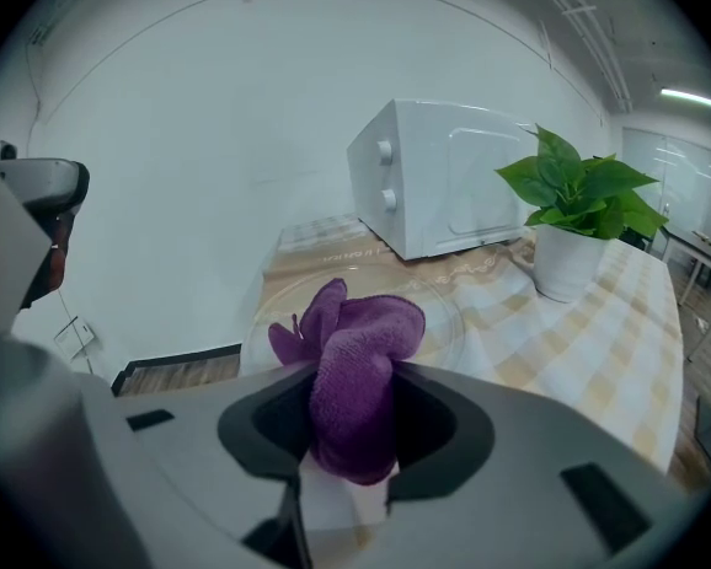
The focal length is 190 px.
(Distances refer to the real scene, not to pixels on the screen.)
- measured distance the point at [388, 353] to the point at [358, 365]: 18 millimetres
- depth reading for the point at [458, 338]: 166 millimetres
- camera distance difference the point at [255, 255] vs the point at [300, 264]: 546 millimetres
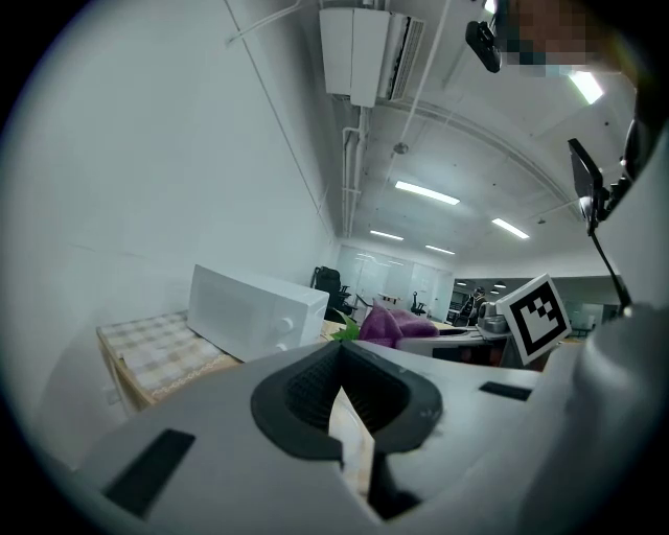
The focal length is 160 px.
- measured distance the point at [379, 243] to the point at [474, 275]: 3808 millimetres
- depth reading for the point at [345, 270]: 5507 millimetres
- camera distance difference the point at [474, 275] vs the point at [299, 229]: 2613 millimetres
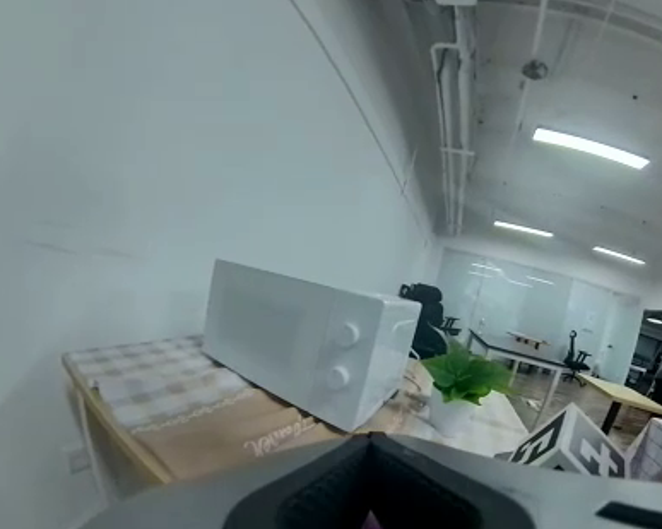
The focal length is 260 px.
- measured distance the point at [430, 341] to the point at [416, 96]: 2624 millimetres
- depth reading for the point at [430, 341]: 2301 millimetres
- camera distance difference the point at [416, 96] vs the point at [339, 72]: 1230 millimetres
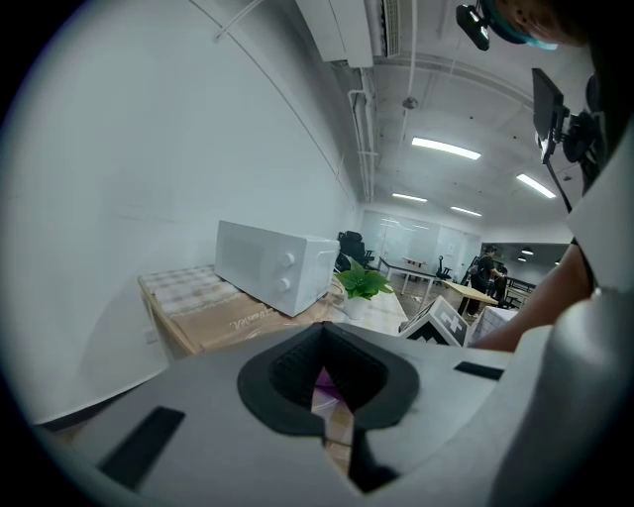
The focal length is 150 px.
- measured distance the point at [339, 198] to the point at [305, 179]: 1558 millimetres
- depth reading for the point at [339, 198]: 3078 millimetres
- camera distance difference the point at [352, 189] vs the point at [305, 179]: 2282 millimetres
